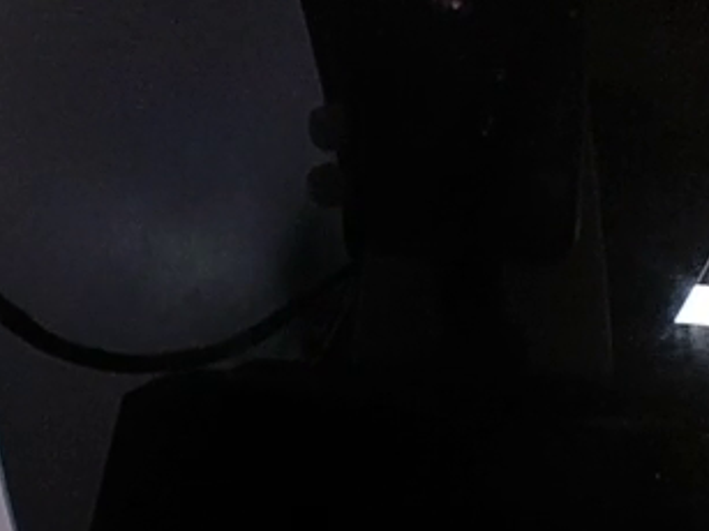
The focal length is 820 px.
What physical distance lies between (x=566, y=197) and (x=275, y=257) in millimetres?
25

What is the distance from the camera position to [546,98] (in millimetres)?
67

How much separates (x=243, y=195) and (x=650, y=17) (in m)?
0.038

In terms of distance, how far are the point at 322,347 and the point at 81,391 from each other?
2.4cm

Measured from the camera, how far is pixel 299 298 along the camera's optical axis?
7.1cm

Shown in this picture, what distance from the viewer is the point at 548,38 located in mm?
66

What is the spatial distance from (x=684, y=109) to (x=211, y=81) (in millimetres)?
41

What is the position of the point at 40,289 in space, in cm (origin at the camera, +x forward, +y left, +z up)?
(7.4, 3.0, -0.2)

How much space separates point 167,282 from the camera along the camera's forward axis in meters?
0.072

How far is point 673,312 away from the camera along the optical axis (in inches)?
2.64

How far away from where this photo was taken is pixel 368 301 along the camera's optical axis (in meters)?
0.070

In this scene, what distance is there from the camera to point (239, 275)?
0.233 feet

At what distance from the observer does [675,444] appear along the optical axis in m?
0.068

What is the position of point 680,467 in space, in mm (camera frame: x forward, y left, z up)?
(68, -29, -18)

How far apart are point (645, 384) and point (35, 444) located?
0.058 meters

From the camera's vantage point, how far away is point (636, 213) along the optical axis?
0.067 m

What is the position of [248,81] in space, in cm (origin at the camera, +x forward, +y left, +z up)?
(7.0, 0.9, 1.6)
